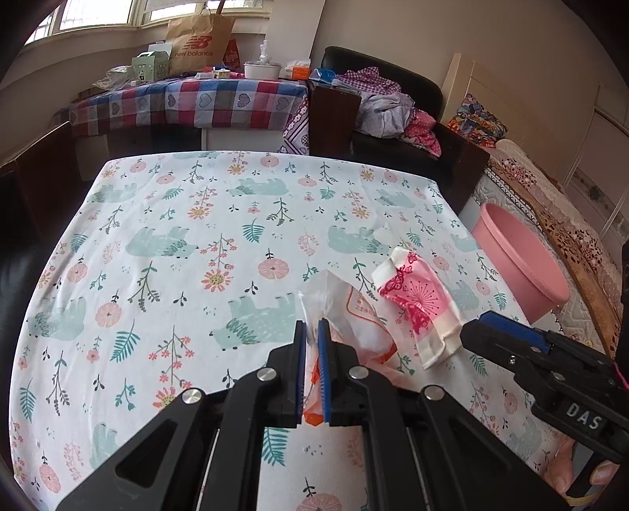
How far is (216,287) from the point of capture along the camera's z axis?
162 millimetres

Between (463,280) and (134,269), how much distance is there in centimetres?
31.5

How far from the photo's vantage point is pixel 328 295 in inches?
4.76

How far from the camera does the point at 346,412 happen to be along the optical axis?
0.211ft

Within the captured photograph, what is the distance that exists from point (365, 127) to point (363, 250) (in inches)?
35.83

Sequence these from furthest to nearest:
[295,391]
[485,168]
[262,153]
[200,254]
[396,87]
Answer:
[396,87]
[485,168]
[262,153]
[200,254]
[295,391]

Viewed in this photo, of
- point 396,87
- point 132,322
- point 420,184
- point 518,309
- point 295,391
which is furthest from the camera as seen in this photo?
point 396,87

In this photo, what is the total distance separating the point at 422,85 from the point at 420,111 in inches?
13.34

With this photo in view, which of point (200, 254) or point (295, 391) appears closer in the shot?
point (295, 391)

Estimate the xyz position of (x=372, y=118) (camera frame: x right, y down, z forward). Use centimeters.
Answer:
(25.5, -63.4, 87.5)

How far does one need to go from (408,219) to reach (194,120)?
0.89m

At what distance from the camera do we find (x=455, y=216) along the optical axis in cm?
31.0

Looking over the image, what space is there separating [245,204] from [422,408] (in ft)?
0.74

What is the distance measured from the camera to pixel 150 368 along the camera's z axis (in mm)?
111

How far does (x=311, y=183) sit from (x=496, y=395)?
0.30 meters

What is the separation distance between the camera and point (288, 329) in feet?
0.51

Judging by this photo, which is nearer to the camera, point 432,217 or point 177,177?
point 177,177

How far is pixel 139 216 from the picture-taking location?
0.619ft

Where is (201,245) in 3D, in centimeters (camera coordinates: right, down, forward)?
(-9.1, -1.8, 18.4)

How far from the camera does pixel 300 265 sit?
194 mm

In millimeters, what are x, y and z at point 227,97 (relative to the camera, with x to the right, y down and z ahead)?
(-314, -628, 697)

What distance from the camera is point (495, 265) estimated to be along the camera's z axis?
0.26m

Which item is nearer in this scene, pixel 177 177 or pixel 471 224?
pixel 177 177
